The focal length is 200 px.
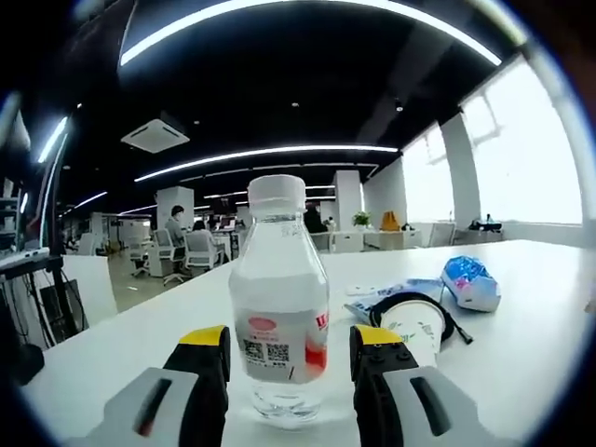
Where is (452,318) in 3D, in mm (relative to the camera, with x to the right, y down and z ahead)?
(223, 114, 200)

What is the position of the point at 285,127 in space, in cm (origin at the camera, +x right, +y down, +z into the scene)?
(-20.7, -223.8, 358.4)

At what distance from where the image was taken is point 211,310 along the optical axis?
34.1 cm

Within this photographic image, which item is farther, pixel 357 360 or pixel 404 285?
pixel 404 285

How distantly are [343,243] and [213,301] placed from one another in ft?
9.604

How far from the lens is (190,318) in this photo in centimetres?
29.5

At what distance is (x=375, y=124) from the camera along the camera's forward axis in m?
3.363

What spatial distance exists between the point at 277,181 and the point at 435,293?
13.66 inches

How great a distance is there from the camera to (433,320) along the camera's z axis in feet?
0.453

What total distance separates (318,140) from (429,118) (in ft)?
8.478

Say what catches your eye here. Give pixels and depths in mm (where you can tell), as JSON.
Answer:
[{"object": "flat blue packet", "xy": [396, 291]}, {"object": "clear water bottle", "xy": [277, 307]}, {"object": "white table", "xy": [521, 307]}, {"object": "paper cup", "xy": [409, 326], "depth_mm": 138}]

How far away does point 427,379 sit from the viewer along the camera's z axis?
0.046 m

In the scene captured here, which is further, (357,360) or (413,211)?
(413,211)

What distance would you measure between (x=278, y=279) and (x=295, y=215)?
33 mm

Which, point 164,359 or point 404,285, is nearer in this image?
point 164,359

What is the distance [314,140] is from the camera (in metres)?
4.133

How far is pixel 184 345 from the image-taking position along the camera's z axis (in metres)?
0.075

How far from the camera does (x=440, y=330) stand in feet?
0.439
